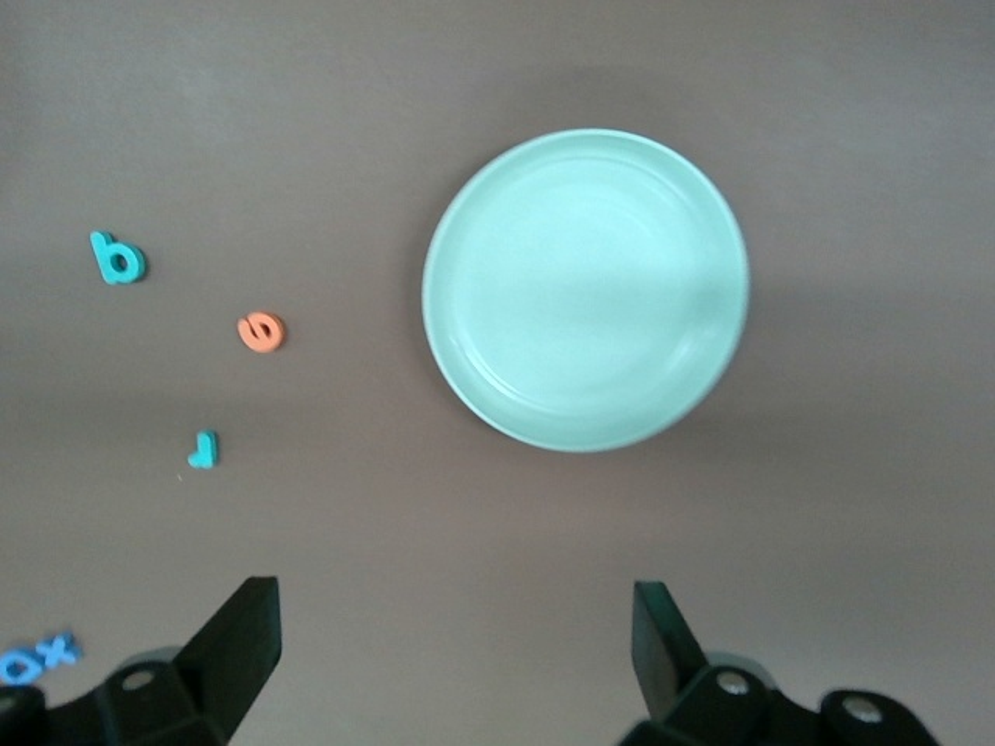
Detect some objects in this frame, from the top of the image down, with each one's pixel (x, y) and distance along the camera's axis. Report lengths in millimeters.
blue letter b: [118, 263]; 379 mm
turquoise plate: [586, 289]; 387 mm
blue letter x: [61, 648]; 463 mm

